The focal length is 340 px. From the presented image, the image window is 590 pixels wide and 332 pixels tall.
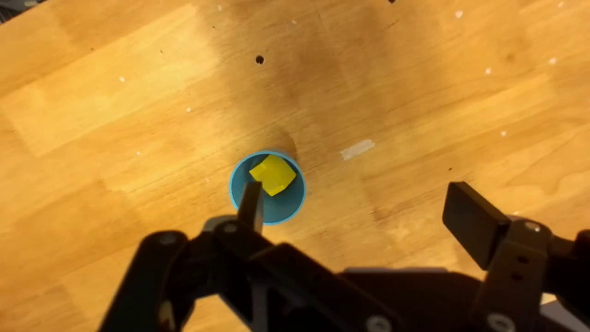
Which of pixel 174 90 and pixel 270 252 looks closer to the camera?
pixel 270 252

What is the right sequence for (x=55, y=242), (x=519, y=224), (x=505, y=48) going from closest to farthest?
(x=519, y=224) < (x=505, y=48) < (x=55, y=242)

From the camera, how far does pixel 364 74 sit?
400mm

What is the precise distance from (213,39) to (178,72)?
0.057m

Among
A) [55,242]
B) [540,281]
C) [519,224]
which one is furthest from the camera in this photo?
[55,242]

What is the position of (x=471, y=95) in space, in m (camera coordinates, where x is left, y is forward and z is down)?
(-0.208, 0.404, -0.086)

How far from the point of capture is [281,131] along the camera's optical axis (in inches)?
16.37

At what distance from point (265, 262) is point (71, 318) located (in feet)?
1.753

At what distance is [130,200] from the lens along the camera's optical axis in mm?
438

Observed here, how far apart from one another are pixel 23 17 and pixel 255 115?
11.22 inches

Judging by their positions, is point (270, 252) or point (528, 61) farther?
point (528, 61)

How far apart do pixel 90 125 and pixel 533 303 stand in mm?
466

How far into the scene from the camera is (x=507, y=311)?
0.232ft

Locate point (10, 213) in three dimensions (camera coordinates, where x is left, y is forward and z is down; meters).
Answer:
(0.375, 0.444, 0.060)

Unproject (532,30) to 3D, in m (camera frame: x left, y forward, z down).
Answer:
(-0.269, 0.386, -0.157)

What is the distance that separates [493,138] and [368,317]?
419 millimetres

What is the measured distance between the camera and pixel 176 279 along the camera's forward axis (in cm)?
9.5

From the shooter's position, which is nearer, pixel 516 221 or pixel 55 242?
pixel 516 221

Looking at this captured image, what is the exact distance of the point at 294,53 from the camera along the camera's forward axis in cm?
39.5

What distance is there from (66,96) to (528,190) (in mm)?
583

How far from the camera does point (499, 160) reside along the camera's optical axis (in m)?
0.421

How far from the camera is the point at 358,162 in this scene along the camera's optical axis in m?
0.424

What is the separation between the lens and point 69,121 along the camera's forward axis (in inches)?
16.34
